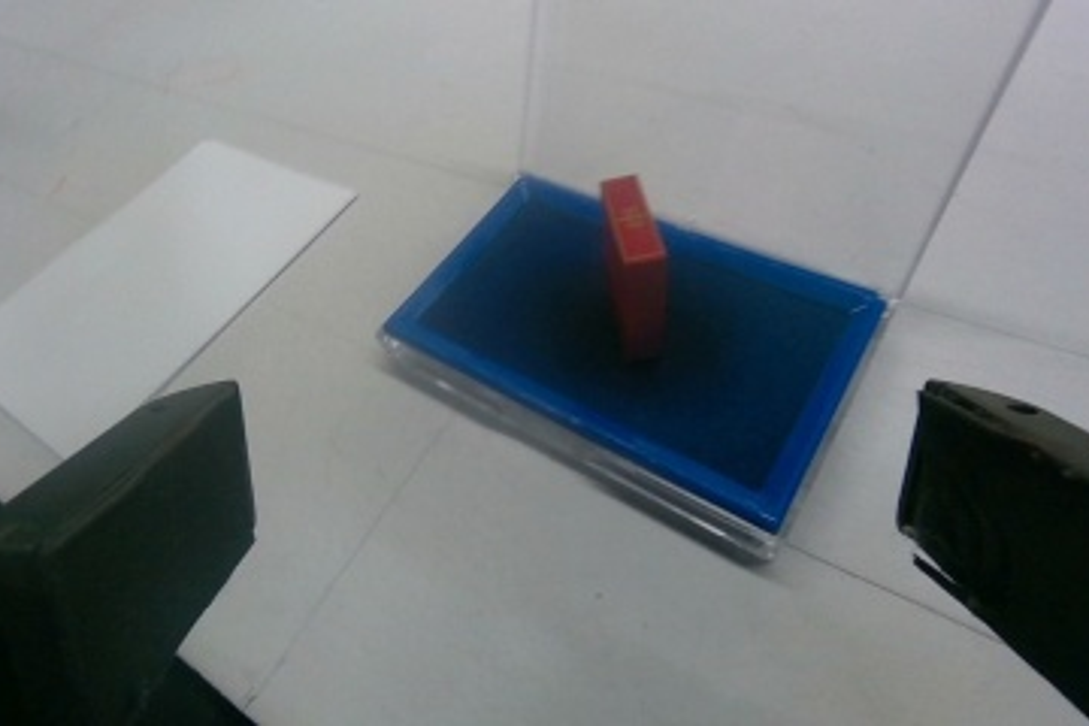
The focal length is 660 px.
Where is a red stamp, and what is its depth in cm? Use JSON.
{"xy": [633, 267], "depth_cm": 16.4}
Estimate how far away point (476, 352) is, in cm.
20.6
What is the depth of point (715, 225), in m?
0.242
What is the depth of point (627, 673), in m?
0.163
